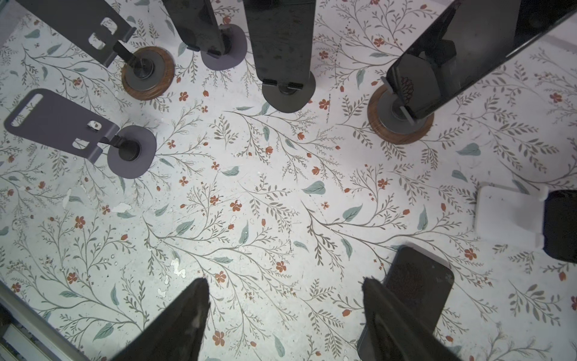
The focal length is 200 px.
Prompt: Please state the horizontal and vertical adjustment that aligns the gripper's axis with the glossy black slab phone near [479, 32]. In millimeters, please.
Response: right by 178 millimeters / up by 114 millimeters

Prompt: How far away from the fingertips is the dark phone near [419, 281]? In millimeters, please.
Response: 250 millimeters

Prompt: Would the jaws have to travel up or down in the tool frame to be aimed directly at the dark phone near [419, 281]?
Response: down

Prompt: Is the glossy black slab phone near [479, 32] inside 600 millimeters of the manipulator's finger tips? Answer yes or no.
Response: yes

